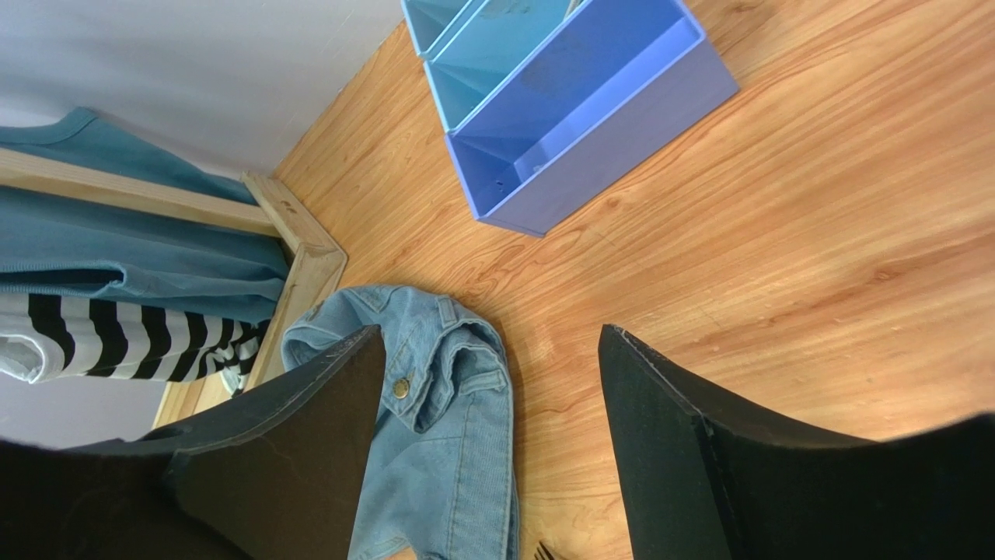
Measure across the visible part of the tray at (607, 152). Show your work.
Physical size ~ 9.9 cm
Edge pixels: (534, 49), (625, 172)
Apparent size = sqrt((625 - 534)**2 + (172 - 49)**2) = 153 px
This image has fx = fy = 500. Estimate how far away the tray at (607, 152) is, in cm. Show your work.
Distance from the camera = focal length * physical size / apparent size = 500 * 9.9 / 153 = 32.4 cm
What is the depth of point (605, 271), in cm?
34.6
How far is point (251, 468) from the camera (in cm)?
6.9
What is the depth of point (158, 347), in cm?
43.5
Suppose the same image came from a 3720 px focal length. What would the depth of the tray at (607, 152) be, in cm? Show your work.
Distance from the camera = focal length * physical size / apparent size = 3720 * 9.9 / 153 = 240.7 cm
